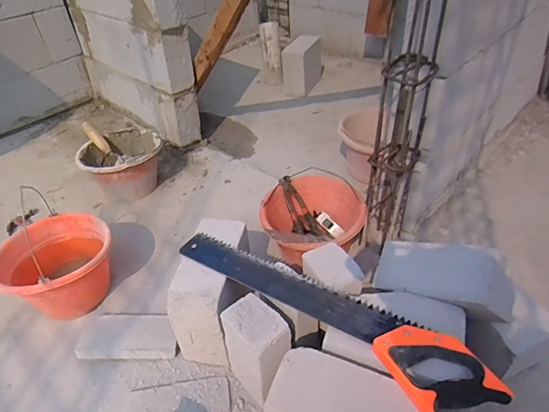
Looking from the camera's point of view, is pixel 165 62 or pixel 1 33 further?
pixel 1 33

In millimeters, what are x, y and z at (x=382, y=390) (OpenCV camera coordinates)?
(149, 255, 562)

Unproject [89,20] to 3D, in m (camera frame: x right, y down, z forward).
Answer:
(-0.715, -0.716, 1.502)

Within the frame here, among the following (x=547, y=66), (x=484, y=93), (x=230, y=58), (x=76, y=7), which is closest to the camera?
(x=484, y=93)

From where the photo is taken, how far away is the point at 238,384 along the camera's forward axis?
2.521ft

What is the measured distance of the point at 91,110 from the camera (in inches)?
68.67

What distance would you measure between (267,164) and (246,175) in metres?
0.108

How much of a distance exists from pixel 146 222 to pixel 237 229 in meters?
0.440

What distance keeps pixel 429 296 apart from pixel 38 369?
780mm

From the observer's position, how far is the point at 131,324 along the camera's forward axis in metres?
0.832

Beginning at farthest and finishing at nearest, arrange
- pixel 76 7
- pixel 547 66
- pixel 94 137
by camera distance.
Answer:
pixel 76 7
pixel 547 66
pixel 94 137

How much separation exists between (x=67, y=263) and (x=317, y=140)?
90.3 cm

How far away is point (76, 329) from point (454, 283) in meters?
0.775

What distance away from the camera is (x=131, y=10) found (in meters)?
1.259

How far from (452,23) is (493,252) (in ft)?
1.362

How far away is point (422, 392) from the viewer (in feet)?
1.751

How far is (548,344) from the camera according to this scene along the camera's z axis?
0.714 meters

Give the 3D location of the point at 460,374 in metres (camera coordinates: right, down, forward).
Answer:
(0.258, 0.233, 0.569)

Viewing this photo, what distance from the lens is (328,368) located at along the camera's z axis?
0.588 metres

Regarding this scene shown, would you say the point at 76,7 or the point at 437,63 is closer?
the point at 437,63

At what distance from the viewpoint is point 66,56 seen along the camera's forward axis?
65.10 inches

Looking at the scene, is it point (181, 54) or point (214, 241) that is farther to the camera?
point (181, 54)

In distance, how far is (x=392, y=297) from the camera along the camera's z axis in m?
0.688
